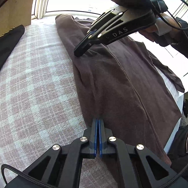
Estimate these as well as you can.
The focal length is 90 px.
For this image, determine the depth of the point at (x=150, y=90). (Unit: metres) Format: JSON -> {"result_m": 0.207}
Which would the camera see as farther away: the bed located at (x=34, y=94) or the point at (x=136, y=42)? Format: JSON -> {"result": "point at (x=136, y=42)"}
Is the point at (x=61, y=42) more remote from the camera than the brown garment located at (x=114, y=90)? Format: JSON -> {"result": true}
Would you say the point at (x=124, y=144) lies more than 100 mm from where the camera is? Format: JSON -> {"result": false}
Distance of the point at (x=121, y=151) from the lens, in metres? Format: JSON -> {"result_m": 0.058}
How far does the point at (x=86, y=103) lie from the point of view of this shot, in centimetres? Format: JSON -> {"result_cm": 13.0}
